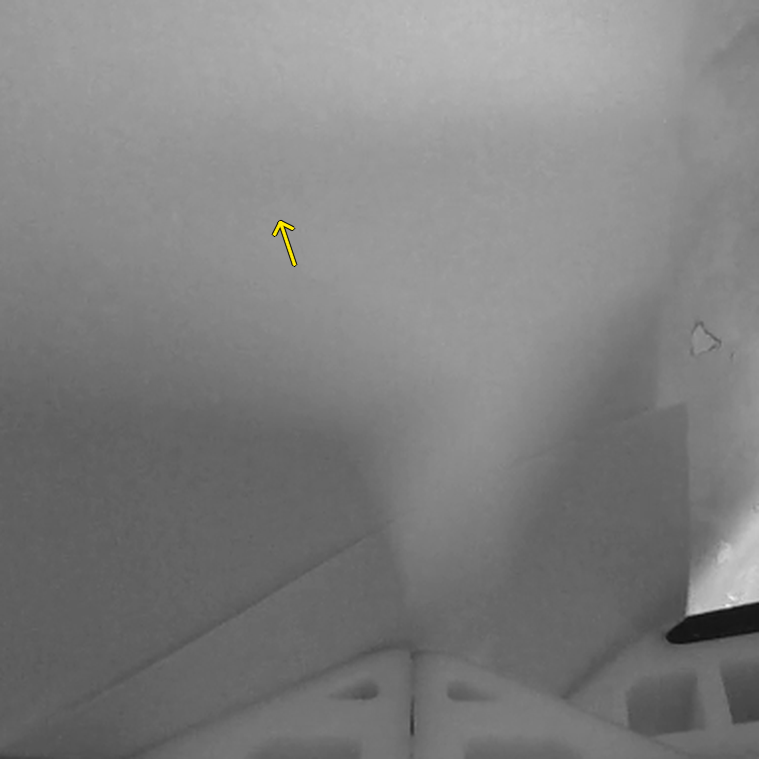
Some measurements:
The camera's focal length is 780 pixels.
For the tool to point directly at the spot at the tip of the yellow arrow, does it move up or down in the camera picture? Up in the wrist-cam view.
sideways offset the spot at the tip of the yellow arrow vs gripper Estimate: 0.5 inches to the left.
